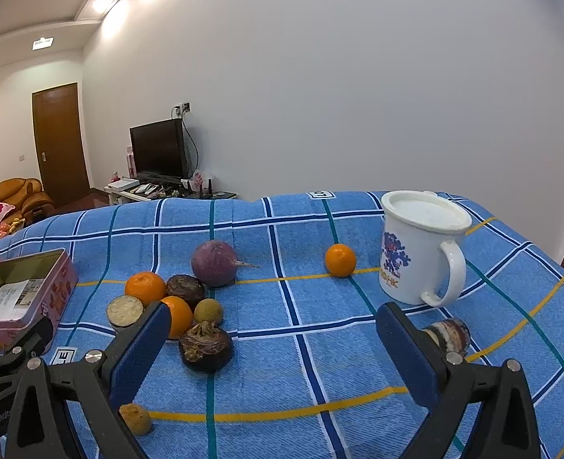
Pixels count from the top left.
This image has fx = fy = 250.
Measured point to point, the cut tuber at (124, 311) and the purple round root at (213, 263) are 104 millimetres apart.
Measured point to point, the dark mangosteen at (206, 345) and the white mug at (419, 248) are 198 millimetres apart.
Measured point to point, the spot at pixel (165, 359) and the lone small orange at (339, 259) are 205 millimetres apart.
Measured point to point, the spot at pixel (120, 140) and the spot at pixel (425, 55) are 2929 millimetres apart.
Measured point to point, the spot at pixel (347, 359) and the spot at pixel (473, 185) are 1113 millimetres apart.
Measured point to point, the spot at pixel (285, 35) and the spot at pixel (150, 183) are 1538 millimetres apart.
